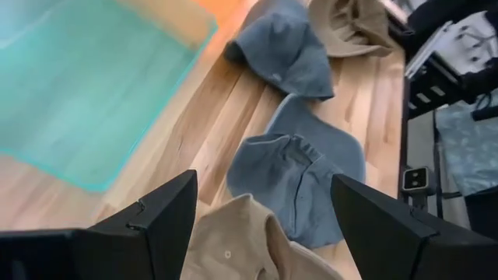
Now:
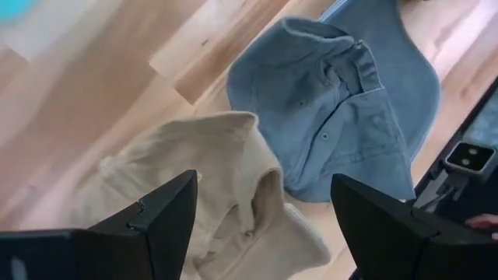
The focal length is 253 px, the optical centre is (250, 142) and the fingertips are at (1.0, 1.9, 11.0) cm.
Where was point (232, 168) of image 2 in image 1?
[248, 238]
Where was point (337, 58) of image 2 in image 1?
[287, 149]
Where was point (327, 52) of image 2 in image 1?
[277, 148]
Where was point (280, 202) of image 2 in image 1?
[285, 241]
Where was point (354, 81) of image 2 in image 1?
[305, 158]
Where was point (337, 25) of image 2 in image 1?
[277, 132]
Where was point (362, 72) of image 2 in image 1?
[306, 151]
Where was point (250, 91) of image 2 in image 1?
[242, 185]
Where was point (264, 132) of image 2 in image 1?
[257, 200]
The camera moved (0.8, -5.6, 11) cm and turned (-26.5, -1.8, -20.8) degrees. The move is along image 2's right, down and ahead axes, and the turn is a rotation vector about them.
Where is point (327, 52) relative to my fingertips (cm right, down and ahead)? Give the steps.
Match in image 1: (277, 148)
Lens distortion: small
With the camera's turn undone = (277, 148) rotated by (26.5, 1.8, 20.8) degrees = (306, 38)
Shift in x = 306 − 327 = -21 px
Pixels from centre = 306 − 250 = 56 px
Depth = (focal length × move right − pixels from centre × move ahead) ÷ shift = (253 × 0.8 − 56 × 11) ÷ (-21) = (202.4 − 616) ÷ (-21) = -413.6 ÷ (-21) = 19.7 cm
Right of the camera = (x − centre x) × depth ÷ focal length = (327 − 250) × 19.7 ÷ 253 = 6.0 cm
Down from the camera = (y − centre y) × depth ÷ focal length = (52 − 142) × 19.7 ÷ 253 = -7.0 cm
From the fingertips = (right, down, depth) − fingertips = (6.0, -7.0, 19.7) − (1.0, 1.9, 11.0) = (5.0, -8.9, 8.7) cm
Between the fingers? no
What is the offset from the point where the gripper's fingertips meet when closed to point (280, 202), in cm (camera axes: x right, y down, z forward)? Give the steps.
Match in image 1: (285, 241)
Lens distortion: small
With the camera's turn undone = (285, 241) rotated by (26.5, 1.8, 20.8) degrees = (276, 129)
Shift in y = 129 − 202 = -73 px
Pixels from centre = 129 − 142 = -13 px
Depth = (focal length × move down − pixels from centre × move ahead) ÷ shift = (253 × (-5.6) − (-13) × 11) ÷ (-73) = (-1416.8 − (-143)) ÷ (-73) = -1273.8 ÷ (-73) = 17.4 cm
Right of the camera = (x − centre x) × depth ÷ focal length = (280 − 250) × 17.4 ÷ 253 = 2.1 cm
Down from the camera = (y − centre y) × depth ÷ focal length = (202 − 142) × 17.4 ÷ 253 = 4.1 cm
From the fingertips = (right, down, depth) − fingertips = (2.1, 4.1, 17.4) − (1.0, 1.9, 11.0) = (1.1, 2.2, 6.4) cm
Between the fingers? no
